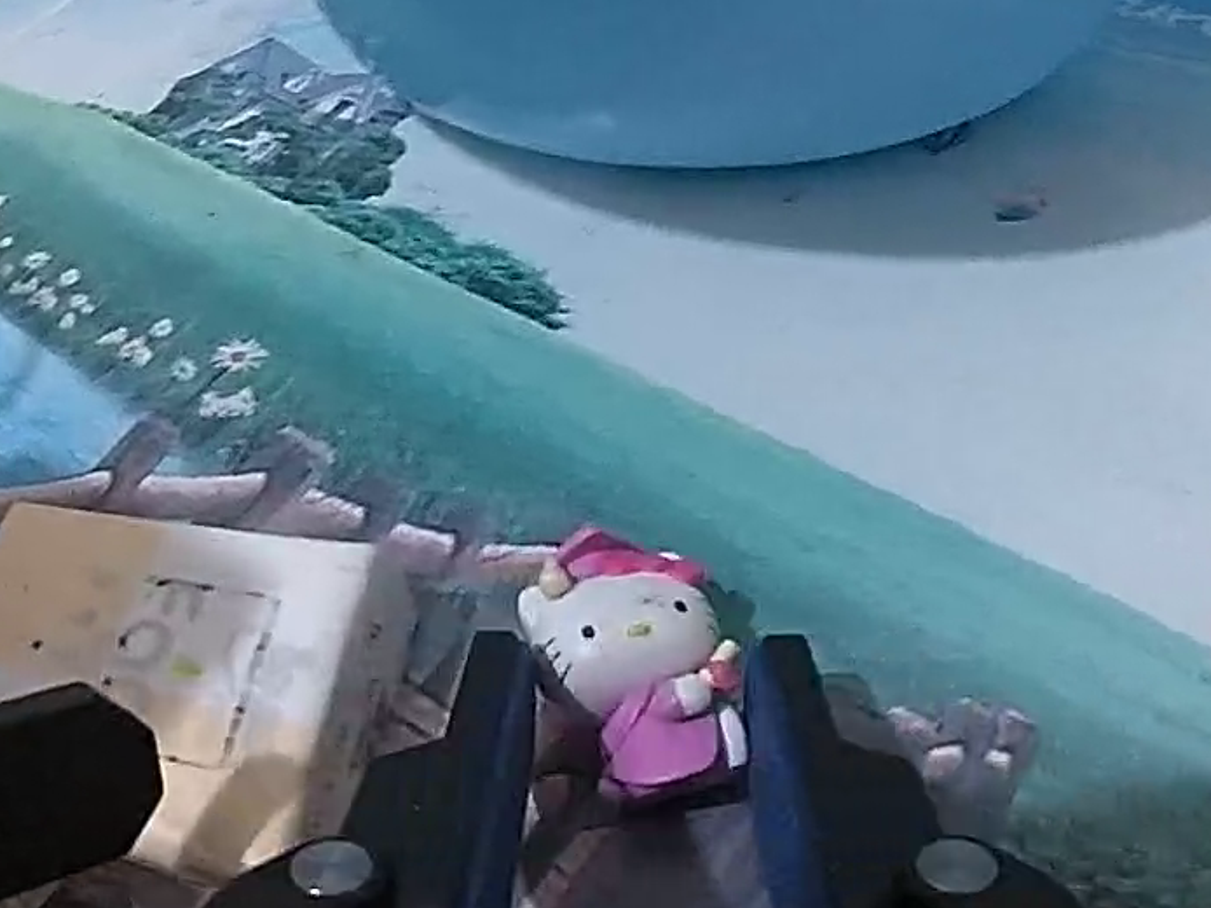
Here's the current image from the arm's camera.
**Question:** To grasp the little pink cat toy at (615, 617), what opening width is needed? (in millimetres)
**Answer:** approx. 19 millimetres

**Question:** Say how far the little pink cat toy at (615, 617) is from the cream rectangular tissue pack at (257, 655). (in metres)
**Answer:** approx. 0.044 metres

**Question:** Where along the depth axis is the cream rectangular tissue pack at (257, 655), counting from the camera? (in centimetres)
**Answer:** approx. 12.1 centimetres

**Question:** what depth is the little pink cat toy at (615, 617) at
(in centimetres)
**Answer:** approx. 12.2 centimetres

